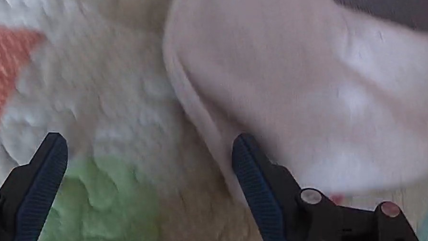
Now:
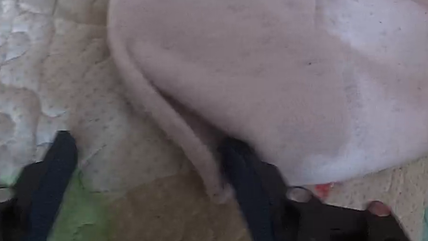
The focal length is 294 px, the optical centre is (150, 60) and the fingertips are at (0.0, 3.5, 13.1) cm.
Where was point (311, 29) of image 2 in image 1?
[339, 59]
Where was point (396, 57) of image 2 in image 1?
[408, 92]
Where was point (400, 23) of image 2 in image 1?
[415, 61]
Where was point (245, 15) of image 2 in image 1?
[284, 41]
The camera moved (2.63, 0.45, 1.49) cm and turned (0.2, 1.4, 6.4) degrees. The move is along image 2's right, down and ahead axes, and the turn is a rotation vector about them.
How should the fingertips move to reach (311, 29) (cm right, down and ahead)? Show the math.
In image 1: (339, 59)
Lens distortion: too large to triangulate
Depth ≈ 14.3 cm
Right of the camera ≈ 8.8 cm
Down from the camera ≈ -1.7 cm
From the fingertips = (right, down, depth) - fingertips = (8.8, -1.7, 14.3) - (0.0, 3.5, 13.1) = (8.8, -5.2, 1.2) cm
Is that point where the fingertips would close? no
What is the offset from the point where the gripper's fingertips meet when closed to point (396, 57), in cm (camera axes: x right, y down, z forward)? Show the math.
In image 1: (408, 92)
Lens distortion: too large to triangulate
Depth ≈ 14.2 cm
Right of the camera ≈ 16.1 cm
Down from the camera ≈ -0.2 cm
From the fingertips = (right, down, depth) - fingertips = (16.1, -0.2, 14.2) - (0.0, 3.5, 13.1) = (16.1, -3.7, 1.1) cm
Is that point where the fingertips would close? no
